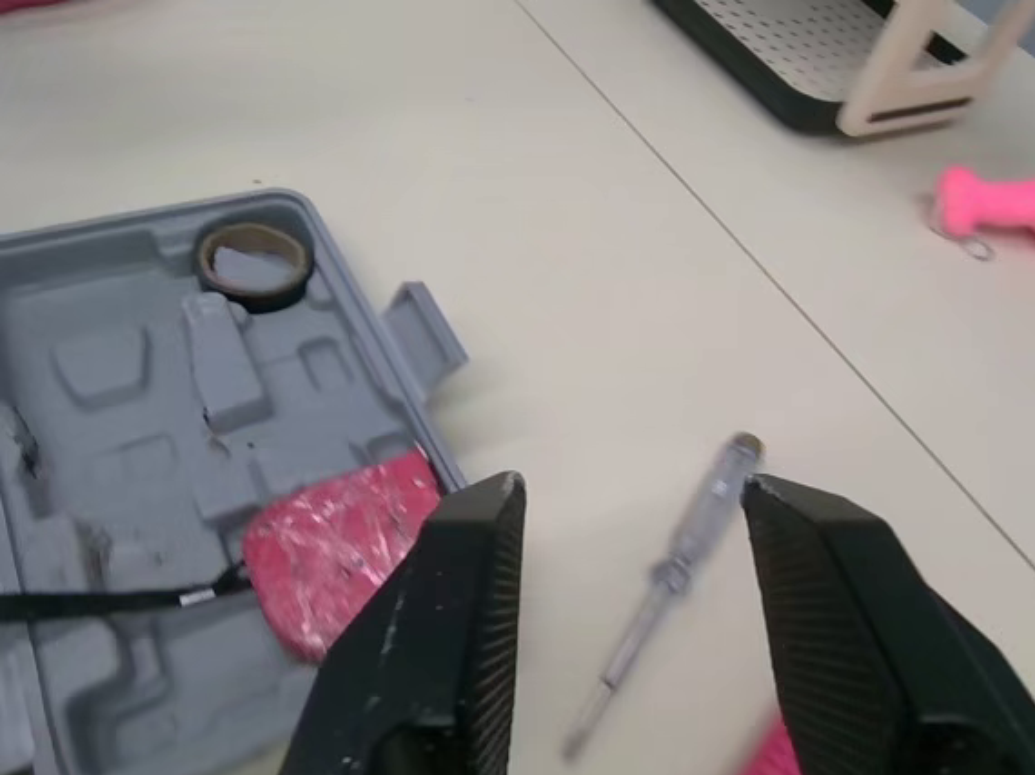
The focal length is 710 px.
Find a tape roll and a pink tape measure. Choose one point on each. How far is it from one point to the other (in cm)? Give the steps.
Tape roll: at (255, 294), depth ≈ 25.2 cm
Pink tape measure: at (347, 547), depth ≈ 20.1 cm
Difference across the image ≈ 9.6 cm
Depth difference = 25.2 - 20.1 = 5.1 cm
Straight-line distance = sqrt(difference across the image^2 + depth difference^2) = sqrt(9.6^2 + 5.1^2) = 10.9 cm
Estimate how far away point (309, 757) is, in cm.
5.6
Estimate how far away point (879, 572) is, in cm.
6.9
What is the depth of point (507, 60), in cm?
40.2
